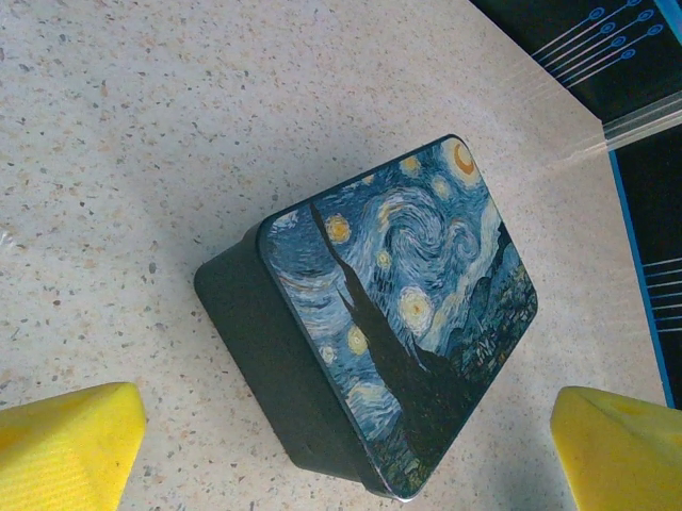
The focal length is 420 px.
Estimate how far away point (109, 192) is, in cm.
19.5
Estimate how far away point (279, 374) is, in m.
0.18
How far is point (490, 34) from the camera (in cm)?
52.7
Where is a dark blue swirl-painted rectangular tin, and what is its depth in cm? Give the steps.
Location: (406, 320)
Edges: (319, 194), (447, 448)
Apparent size = √((447 - 319)² + (448 - 194)²) = 284 px
Real size ≈ 12.7 cm
Distance = focal length · real size / apparent size = 420 · 12.7 / 284 = 18.8 cm
